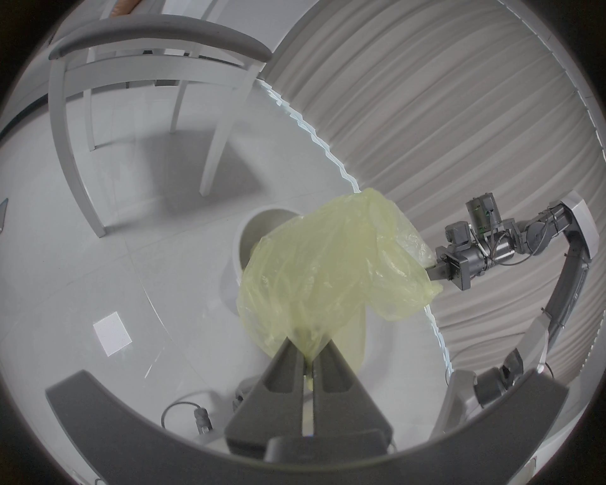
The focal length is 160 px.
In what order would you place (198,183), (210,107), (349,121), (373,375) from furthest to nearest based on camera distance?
(349,121)
(210,107)
(373,375)
(198,183)

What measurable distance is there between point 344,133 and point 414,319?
1.628 metres

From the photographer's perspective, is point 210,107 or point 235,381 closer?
point 235,381

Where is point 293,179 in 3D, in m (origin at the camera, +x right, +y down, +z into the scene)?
(-0.055, -0.333, 0.824)

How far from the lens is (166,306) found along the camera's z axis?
0.293 metres

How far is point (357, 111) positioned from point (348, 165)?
0.484 metres

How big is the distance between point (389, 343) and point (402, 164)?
47.79 inches

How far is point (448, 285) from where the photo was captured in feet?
3.582

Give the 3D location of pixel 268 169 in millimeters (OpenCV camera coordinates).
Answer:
(-169, -355, 739)

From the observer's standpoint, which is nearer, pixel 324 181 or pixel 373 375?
pixel 373 375

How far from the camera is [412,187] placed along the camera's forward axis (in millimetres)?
1069

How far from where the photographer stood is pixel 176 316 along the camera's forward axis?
0.299 meters

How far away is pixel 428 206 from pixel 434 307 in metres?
0.958

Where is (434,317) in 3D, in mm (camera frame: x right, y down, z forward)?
(1281, 727, 1245)

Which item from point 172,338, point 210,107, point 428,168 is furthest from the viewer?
point 428,168

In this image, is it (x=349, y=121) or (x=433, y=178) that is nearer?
(x=433, y=178)

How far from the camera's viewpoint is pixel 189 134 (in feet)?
1.739

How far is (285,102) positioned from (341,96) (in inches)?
23.40

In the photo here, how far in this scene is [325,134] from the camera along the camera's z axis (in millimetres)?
1304

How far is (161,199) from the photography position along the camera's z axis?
0.379 m

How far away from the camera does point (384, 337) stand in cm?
73.2

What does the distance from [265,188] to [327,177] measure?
57.8 centimetres

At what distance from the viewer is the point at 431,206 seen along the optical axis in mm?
1021
